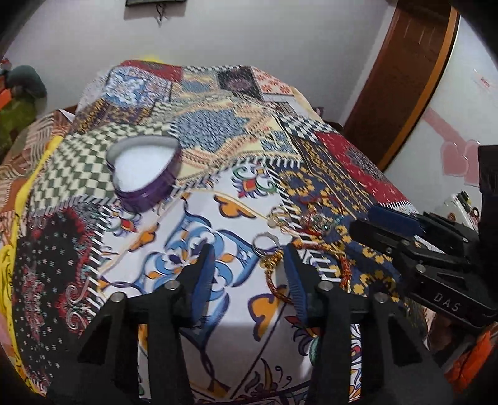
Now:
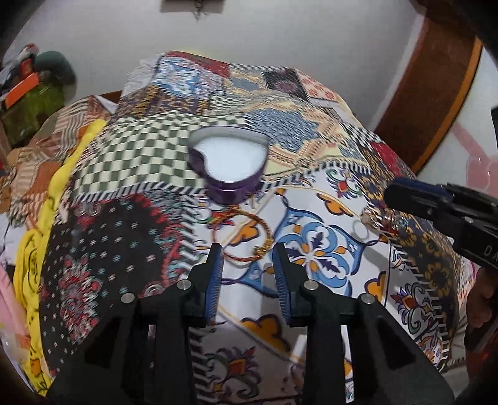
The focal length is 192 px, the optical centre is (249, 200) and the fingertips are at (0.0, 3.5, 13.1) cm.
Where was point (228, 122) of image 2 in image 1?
[154, 130]
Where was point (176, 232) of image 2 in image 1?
[88, 240]
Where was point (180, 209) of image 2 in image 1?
[95, 219]
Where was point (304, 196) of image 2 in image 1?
[202, 199]
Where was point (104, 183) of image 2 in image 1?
[48, 199]
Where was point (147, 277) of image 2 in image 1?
[67, 278]
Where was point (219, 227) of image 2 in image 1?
[124, 234]
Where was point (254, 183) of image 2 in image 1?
[159, 189]
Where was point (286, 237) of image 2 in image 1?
[175, 243]
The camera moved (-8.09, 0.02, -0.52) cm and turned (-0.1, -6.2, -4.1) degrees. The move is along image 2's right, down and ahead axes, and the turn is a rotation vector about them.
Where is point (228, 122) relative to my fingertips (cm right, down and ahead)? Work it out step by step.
Match in image 1: (154, 130)
Lens distortion: too large to triangulate
Depth by eye: about 28.4 cm
Right of the camera: about -3.3 cm
Down from the camera: about -12.3 cm
Offset = (right, down, depth) - fingertips = (-3.3, -12.3, 28.4) - (0.0, 3.5, 13.1) = (-3.3, -15.8, 15.3) cm
Would the fingertips close on that exact spot? no
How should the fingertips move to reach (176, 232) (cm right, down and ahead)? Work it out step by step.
Match in image 1: (88, 240)
Lens distortion: too large to triangulate
Depth by eye: about 15.8 cm
Right of the camera: about -6.4 cm
Down from the camera: about 2.8 cm
Offset = (right, down, depth) - fingertips = (-6.4, 2.8, 15.8) - (0.0, 3.5, 13.1) = (-6.4, -0.7, 2.7) cm
Would the fingertips close on that exact spot? no
